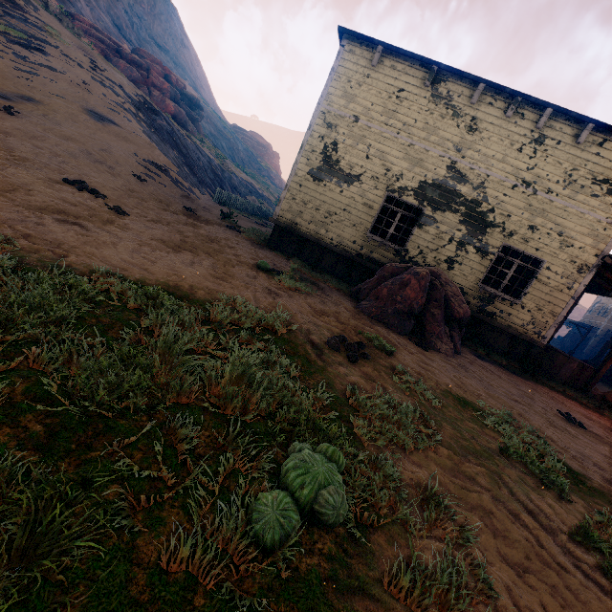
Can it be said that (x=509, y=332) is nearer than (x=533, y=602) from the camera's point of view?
No

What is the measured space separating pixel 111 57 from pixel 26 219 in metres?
30.9

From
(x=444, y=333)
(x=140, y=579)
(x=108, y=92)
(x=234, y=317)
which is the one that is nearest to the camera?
(x=140, y=579)

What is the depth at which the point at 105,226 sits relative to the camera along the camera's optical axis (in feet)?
16.9

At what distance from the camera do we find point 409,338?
23.1 ft

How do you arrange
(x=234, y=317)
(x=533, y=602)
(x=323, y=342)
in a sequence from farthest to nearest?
(x=323, y=342), (x=234, y=317), (x=533, y=602)

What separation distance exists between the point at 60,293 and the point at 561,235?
1214 cm

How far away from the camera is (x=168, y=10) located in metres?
60.4

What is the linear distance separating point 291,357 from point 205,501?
203 cm

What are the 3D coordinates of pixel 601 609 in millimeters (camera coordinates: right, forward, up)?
(1924, 1989, -1974)

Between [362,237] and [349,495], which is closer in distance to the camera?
[349,495]

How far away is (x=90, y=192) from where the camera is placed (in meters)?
6.66

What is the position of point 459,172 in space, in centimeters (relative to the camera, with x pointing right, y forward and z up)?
(483, 963, 420)

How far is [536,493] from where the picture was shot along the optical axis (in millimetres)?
2998

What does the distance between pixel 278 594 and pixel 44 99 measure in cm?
1622

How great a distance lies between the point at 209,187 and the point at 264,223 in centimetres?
514

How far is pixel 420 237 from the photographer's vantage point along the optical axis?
1021 centimetres

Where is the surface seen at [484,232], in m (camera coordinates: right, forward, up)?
(5.69, 9.77, 2.33)

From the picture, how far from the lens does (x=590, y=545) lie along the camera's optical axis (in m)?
2.52

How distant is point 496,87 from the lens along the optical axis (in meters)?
8.87

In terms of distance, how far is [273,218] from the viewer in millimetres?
11055

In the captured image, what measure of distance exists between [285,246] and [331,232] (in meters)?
1.78

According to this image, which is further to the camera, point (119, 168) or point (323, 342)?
point (119, 168)
